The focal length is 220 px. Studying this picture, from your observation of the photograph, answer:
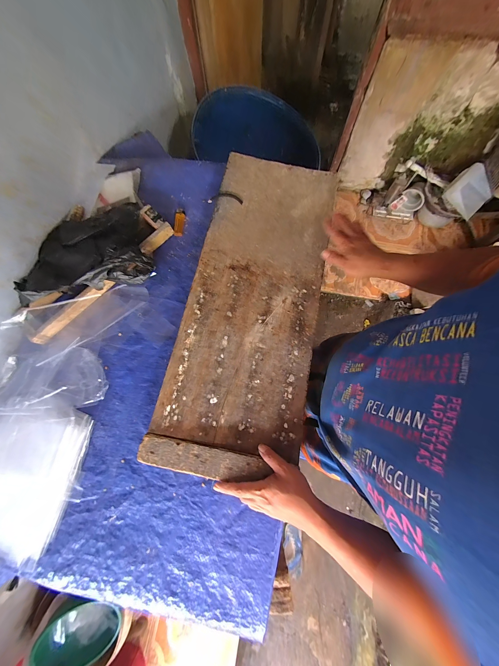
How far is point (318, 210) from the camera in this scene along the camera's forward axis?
0.56 meters

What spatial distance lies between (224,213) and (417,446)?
578mm

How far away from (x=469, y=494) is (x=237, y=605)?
48.1 centimetres

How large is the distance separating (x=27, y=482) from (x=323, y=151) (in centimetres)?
215.2

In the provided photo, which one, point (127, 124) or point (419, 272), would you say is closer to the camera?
point (419, 272)

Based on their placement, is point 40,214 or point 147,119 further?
point 147,119

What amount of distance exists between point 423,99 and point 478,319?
4.938 ft

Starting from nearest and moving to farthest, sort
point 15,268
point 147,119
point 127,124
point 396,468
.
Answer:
point 396,468 < point 15,268 < point 127,124 < point 147,119

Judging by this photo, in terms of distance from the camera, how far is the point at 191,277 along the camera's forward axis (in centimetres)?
57.2

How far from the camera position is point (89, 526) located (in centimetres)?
44.2

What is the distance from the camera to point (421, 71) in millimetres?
962

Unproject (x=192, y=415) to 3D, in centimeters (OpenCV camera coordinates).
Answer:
(-11.3, 16.6, 44.4)

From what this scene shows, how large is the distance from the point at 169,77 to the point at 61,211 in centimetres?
94.0

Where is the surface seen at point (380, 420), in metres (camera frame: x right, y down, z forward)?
(0.153, 0.102, 0.260)

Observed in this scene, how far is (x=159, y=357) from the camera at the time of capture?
0.53m

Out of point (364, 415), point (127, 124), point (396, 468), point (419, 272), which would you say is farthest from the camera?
point (127, 124)

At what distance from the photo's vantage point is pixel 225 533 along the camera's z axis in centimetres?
42.9

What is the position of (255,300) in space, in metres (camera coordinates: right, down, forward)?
(0.014, -0.075, 0.508)

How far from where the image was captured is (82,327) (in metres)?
0.54

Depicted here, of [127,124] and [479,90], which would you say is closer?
[127,124]

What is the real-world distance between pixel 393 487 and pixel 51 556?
623 mm

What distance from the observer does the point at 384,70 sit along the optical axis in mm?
990

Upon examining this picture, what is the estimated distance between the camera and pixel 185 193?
638 mm
